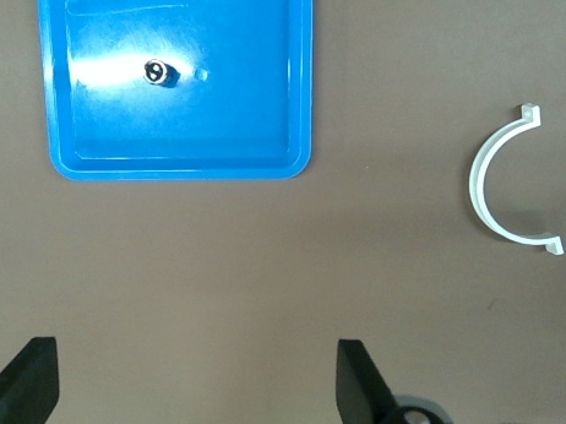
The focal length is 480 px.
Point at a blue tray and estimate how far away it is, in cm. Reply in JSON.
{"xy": [178, 61], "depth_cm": 60.8}
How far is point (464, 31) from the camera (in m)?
0.58
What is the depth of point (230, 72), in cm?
60.8
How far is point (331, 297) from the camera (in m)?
0.66
